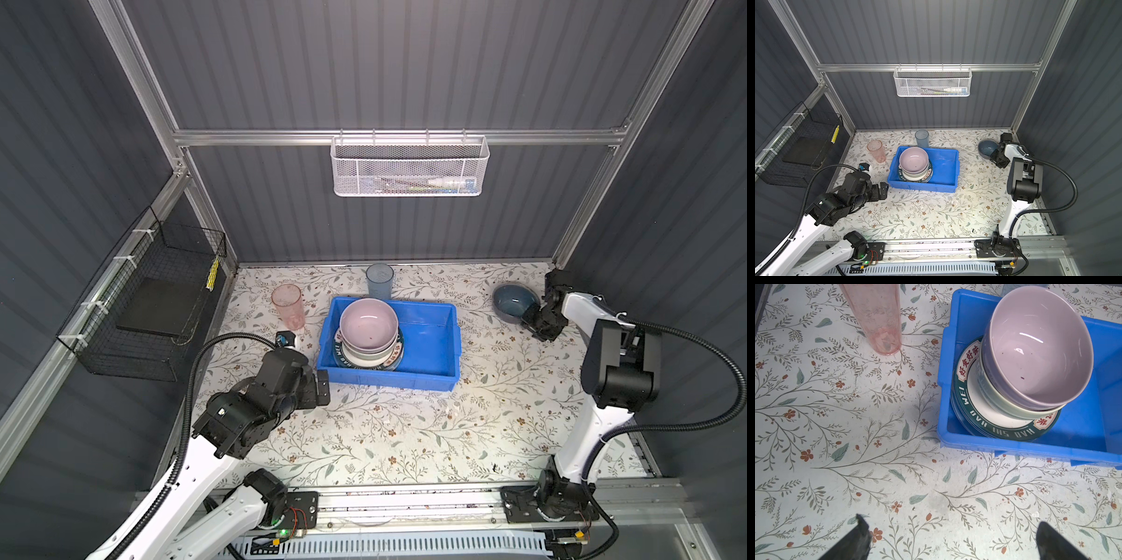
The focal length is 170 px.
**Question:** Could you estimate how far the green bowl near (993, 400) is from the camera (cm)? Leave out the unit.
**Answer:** 24.1

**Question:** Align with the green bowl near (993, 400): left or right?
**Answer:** right

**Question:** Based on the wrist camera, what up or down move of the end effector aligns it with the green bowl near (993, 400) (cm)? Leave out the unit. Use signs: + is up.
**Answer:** +2.0

